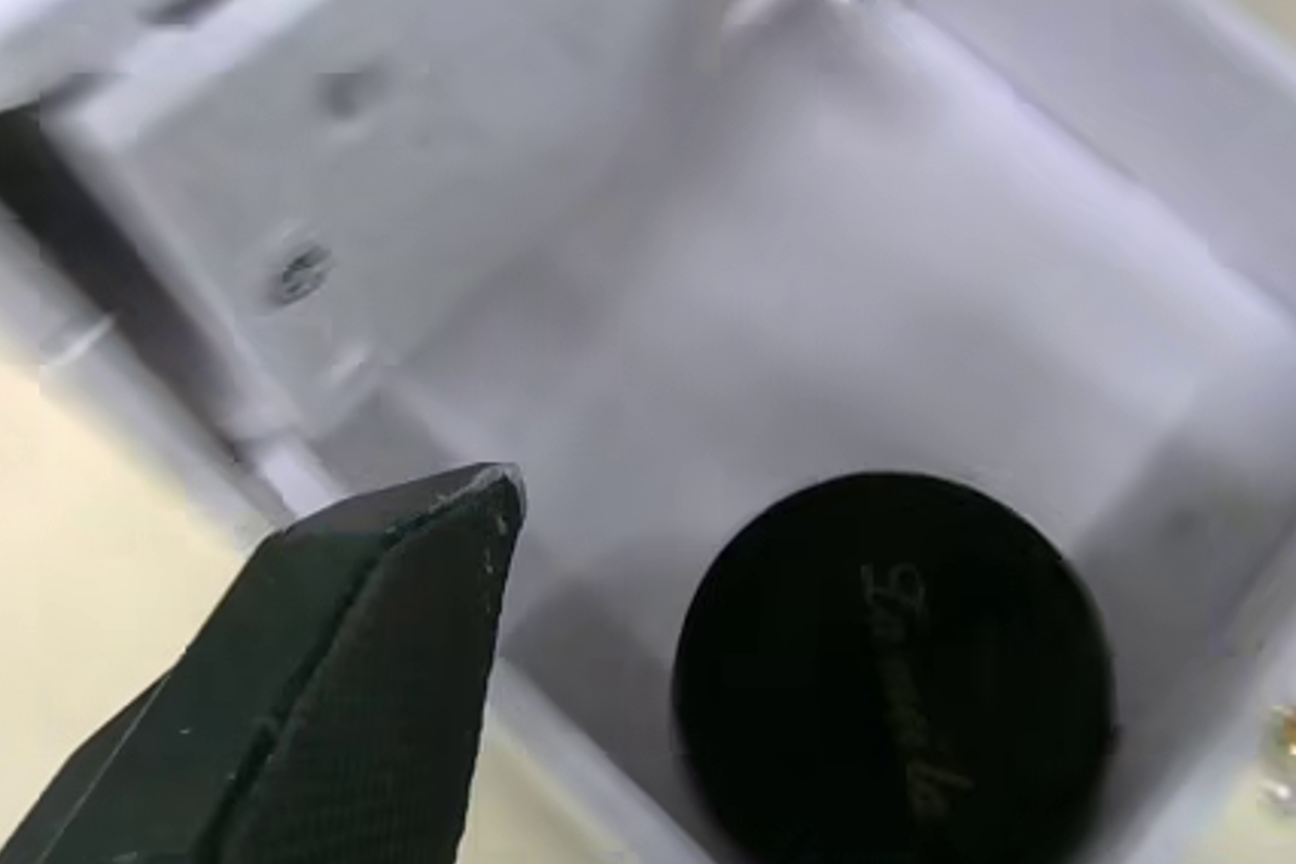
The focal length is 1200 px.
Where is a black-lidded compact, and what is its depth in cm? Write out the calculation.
Position in the image: (889, 689)
Edge pixels: (673, 696), (1111, 696)
Span in the image = 1111 − 673 = 438 px
Physical span ≈ 5.0 cm
Depth = focal length × physical span ÷ span in the image = 1200 × 5.0 ÷ 438 = 13.7 cm
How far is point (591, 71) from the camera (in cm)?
13.0
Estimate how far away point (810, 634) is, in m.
0.134
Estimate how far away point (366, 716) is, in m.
0.069
